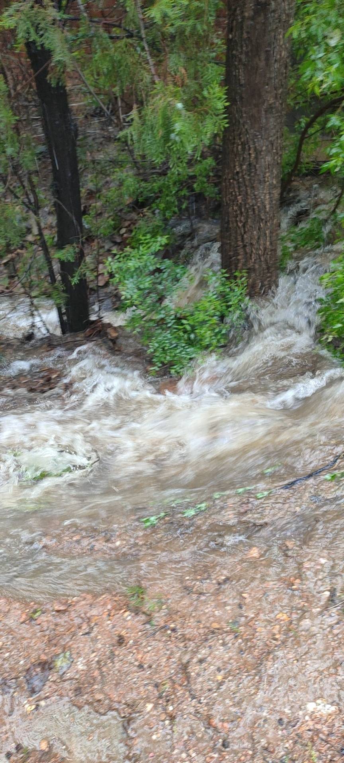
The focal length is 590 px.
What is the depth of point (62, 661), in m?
2.709
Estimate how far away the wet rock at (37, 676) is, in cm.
265.2
